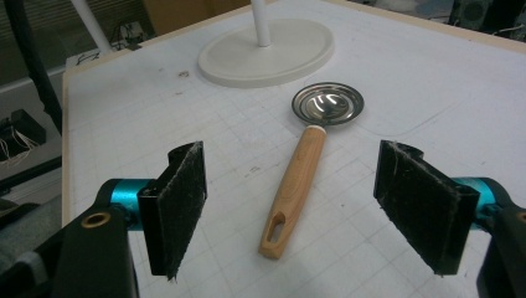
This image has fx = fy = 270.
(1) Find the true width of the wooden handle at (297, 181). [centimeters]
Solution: 2.1 cm
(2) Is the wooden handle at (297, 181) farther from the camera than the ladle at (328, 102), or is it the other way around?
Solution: The ladle
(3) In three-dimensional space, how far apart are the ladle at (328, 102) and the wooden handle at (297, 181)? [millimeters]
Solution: 113 mm
